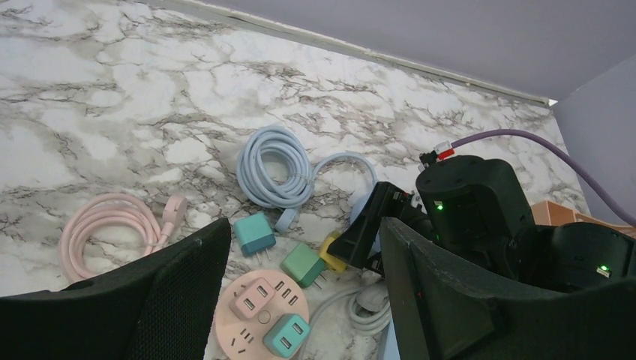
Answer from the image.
Prompt: Is point x=175, y=274 more in the foreground than point x=244, y=162? (yes/no)
Response: Yes.

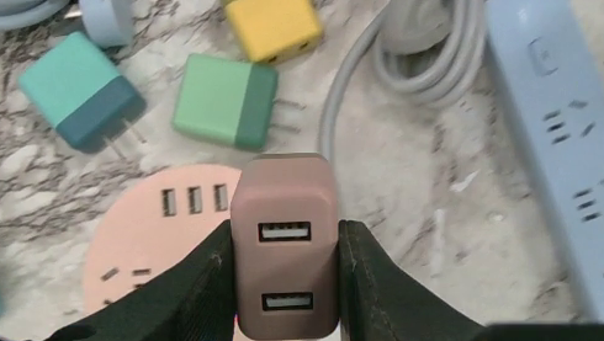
Prompt: Is point x=549, y=273 more in the foreground than point x=138, y=318? (yes/no)
Response: No.

